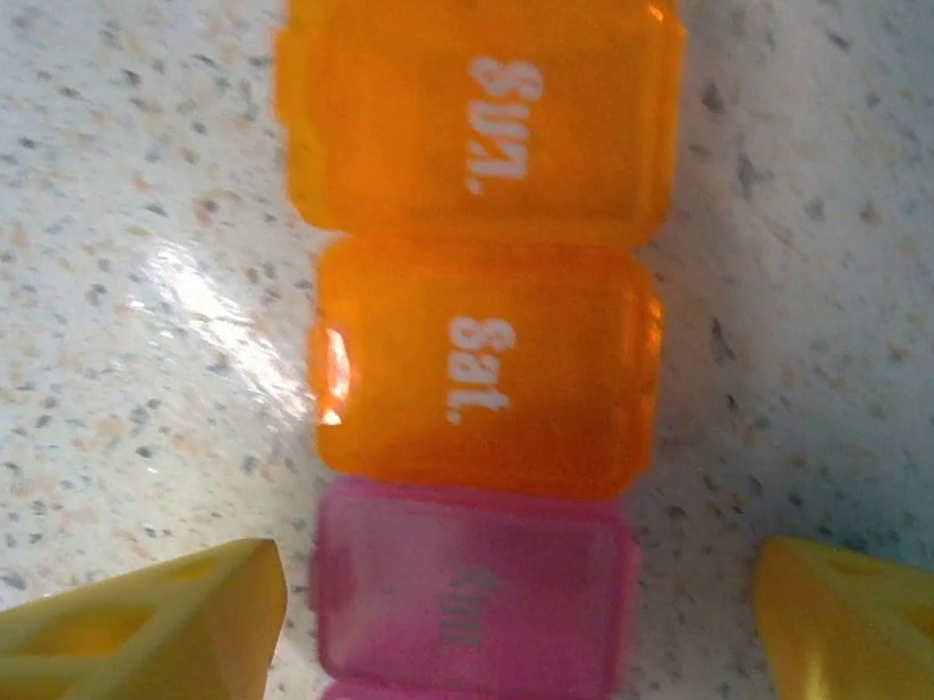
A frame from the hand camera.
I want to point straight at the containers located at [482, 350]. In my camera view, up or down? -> up
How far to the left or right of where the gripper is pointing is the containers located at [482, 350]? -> 0.004 meters to the left
